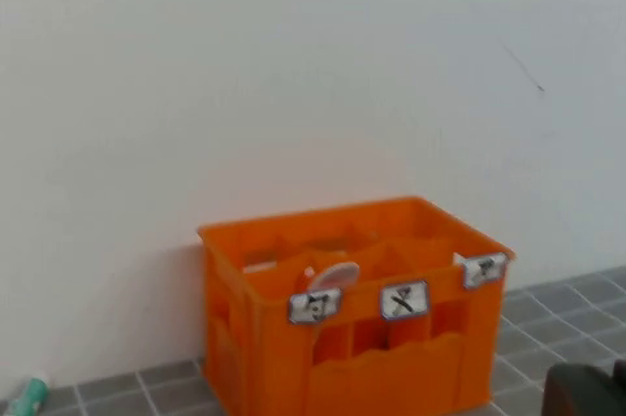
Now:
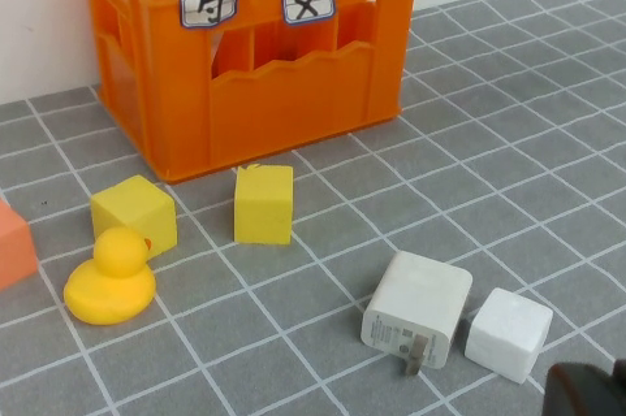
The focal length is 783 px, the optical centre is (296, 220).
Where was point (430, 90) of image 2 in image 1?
[520, 374]
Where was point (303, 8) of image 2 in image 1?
[399, 305]
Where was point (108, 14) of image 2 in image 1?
[219, 301]
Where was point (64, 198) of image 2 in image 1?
out of view
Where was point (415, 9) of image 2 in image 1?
[501, 290]
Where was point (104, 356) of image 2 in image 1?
out of view
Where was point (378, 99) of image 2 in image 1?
[469, 386]
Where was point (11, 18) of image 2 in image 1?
[132, 300]
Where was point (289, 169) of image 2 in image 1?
out of view
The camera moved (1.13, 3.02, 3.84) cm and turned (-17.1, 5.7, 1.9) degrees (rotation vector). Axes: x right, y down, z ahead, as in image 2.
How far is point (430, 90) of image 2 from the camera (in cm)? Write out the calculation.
Match in image 1: (520, 374)
Lens distortion: small
Without the rotation = (520, 374) rotated by (17.1, -5.7, -1.9) degrees = (436, 131)
Parallax in y = 131 - 90 = 41 px
Pixels from centre = 131 - 220 = -89 px
Depth = (focal length * move down - pixels from centre * move ahead) / parallax = (783 * 3.02 - (-89) * 3.84) / 41 = (2364.66 - (-341.76)) / 41 = 2706.42 / 41 = 66.0 cm
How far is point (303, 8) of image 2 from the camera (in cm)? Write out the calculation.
Match in image 1: (399, 305)
Lens distortion: small
Without the rotation = (399, 305) rotated by (17.1, -5.7, -1.9) degrees = (320, 67)
Parallax in y = 67 - 8 = 59 px
Pixels from centre = 67 - 220 = -153 px
Depth = (focal length * move down - pixels from centre * move ahead) / parallax = (783 * 3.02 - (-153) * 3.84) / 59 = (2364.66 - (-587.52)) / 59 = 2952.18 / 59 = 50.0 cm
